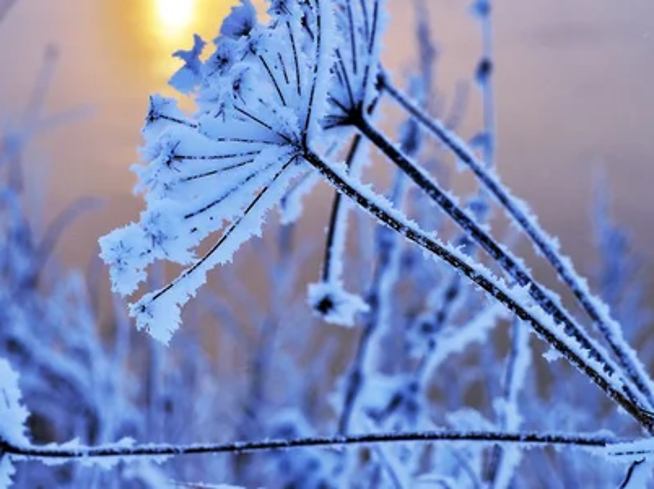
Q: Could you estimate how far the slender frosted twig at (316, 441) is from the camera?
A: Depth: 26.5 centimetres.
